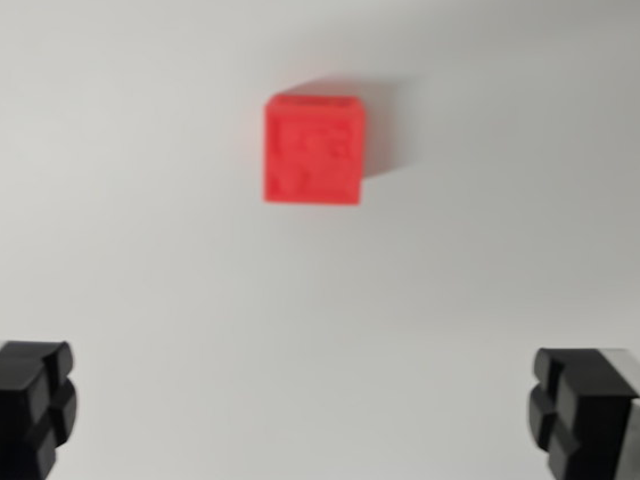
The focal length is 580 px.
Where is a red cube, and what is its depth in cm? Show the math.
Location: (314, 132)
Opposite edges: (266, 148), (362, 150)
Span in pixels = sqrt((362 - 266)^2 + (150 - 148)^2) = 96 px
True span: about 5.2 cm
Distance from the camera = focal length * true span / span in pixels = 580 * 5.2 / 96 = 31.4 cm
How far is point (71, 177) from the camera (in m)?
0.36
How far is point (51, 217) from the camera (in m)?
0.37
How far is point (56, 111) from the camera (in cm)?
35.3
